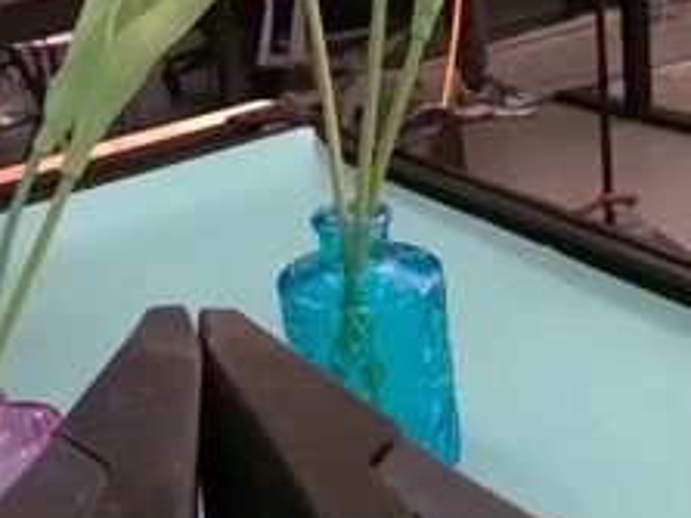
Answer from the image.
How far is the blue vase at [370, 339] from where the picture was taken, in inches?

15 inches

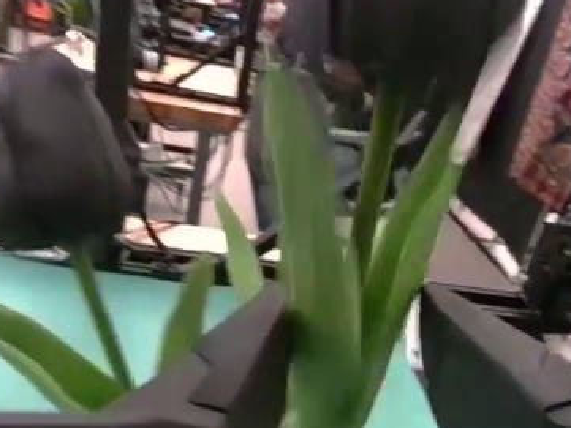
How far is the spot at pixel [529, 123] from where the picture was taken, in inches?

116 inches

